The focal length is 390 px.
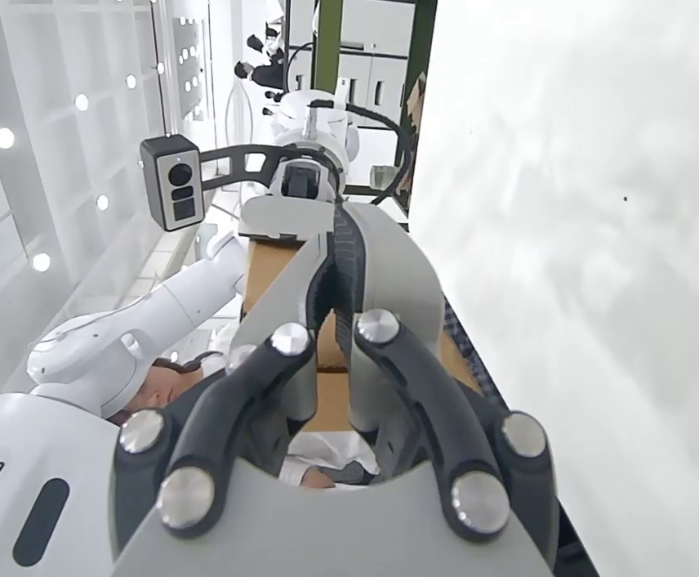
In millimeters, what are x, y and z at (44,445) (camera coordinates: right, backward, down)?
(-282, -369, 145)

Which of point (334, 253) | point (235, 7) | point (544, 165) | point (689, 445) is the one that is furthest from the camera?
point (235, 7)

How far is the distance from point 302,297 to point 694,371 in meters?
0.252

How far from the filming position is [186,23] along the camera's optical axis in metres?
5.911

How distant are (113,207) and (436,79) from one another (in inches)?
252.19

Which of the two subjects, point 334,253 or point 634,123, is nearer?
point 334,253

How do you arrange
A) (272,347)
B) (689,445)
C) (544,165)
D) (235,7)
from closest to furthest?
(272,347), (689,445), (544,165), (235,7)

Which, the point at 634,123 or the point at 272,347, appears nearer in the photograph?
the point at 272,347

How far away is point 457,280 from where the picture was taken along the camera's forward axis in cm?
55.1

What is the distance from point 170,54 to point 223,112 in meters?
1.314

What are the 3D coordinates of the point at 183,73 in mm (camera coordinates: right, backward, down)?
(-2919, -6273, -3701)

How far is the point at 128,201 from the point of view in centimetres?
600.7

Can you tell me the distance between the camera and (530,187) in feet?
1.198

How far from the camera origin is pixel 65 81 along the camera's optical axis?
4458mm

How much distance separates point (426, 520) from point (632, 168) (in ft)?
0.940

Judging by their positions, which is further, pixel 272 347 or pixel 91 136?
pixel 91 136

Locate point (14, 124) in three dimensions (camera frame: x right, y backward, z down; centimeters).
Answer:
(-374.8, -396.7, -178.1)

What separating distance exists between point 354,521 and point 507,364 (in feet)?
1.373

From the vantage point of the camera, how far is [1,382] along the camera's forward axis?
163.19 inches

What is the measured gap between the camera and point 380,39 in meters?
1.108

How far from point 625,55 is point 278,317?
0.993 feet

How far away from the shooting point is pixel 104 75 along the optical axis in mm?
5109

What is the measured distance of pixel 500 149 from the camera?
0.408 m
